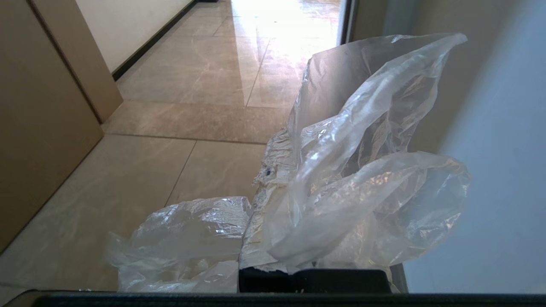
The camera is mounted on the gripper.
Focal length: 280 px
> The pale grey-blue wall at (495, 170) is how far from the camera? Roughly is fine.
0.4 meters from the camera.
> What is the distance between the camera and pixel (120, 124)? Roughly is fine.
1.2 meters, roughly.
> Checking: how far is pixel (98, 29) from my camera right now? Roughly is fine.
Approximately 1.4 meters.
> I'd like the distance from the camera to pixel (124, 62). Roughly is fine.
That's 1.6 meters.
